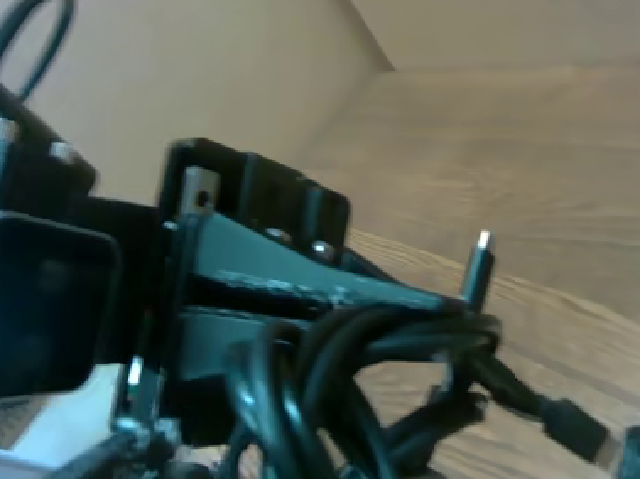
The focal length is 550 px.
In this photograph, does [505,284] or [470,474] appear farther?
[505,284]

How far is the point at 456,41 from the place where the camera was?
0.939 metres

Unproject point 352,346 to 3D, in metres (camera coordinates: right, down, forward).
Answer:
(0.008, 0.026, 0.133)

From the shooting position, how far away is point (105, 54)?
0.932 meters

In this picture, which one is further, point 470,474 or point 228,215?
point 470,474

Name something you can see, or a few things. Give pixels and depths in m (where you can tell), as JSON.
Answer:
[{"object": "small plug", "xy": [580, 432], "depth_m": 0.173}, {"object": "cables", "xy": [357, 390]}]

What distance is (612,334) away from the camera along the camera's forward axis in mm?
479

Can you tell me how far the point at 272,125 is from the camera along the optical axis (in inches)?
43.53

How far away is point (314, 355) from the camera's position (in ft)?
0.420

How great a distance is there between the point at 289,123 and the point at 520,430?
0.797m

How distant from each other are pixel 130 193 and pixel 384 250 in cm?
48.0

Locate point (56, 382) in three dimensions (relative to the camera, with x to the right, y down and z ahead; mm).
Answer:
(-65, 36, 148)

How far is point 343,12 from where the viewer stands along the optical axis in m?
1.125

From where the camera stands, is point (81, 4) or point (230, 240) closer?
point (230, 240)

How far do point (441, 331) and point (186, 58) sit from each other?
953 millimetres

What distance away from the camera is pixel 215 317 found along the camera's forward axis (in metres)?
0.168

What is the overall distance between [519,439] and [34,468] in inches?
15.83

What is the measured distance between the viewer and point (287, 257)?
0.161m
